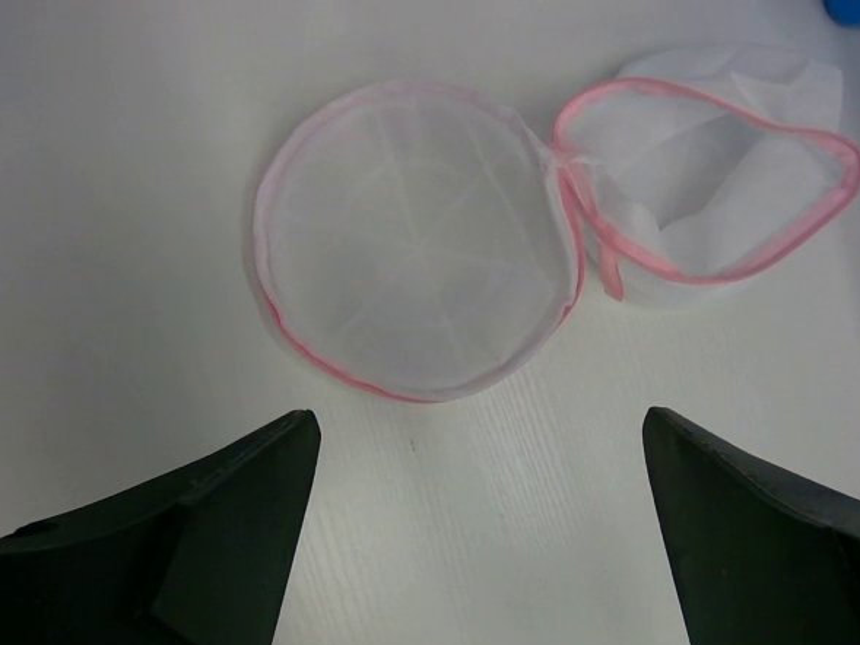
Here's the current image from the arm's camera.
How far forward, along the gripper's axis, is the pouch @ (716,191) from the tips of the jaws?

Something like 224 mm.

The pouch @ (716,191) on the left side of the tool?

No

